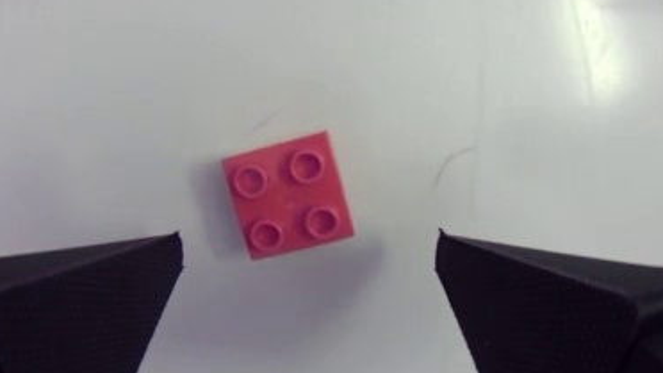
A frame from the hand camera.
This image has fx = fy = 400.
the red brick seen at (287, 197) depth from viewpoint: 11.7 centimeters
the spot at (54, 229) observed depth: 13.7 centimeters
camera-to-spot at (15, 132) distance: 13.0 centimeters
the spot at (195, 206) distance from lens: 13.5 centimeters
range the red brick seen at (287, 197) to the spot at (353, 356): 7.1 centimeters
